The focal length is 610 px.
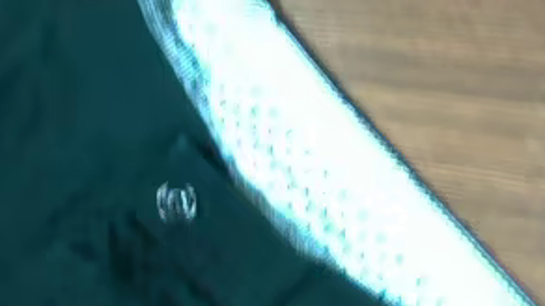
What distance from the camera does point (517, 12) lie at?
205 millimetres

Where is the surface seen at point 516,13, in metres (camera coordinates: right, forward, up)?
(0.083, 0.206, 0.047)

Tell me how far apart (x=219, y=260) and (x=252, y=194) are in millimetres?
29

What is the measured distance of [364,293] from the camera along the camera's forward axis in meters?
0.22

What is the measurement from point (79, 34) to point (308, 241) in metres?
0.13

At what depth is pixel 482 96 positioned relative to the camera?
209 mm

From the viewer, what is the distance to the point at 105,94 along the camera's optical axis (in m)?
0.25

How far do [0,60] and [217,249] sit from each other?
0.12 m

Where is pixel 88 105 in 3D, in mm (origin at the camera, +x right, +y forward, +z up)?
(-75, 250, 19)

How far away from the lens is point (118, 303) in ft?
0.81

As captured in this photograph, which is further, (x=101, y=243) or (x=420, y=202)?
(x=101, y=243)

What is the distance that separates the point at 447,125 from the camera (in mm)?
212

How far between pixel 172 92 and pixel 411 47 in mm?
93

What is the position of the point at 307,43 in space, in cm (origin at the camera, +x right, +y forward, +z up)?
(1.3, 22.5, 4.0)

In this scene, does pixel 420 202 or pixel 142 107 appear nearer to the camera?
pixel 420 202

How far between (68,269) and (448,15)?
0.18 metres

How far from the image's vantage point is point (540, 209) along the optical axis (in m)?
0.20

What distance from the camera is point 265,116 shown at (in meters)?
0.23

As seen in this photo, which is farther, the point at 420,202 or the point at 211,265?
the point at 211,265

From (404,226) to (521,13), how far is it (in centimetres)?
8.3

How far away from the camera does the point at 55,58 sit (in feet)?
0.83
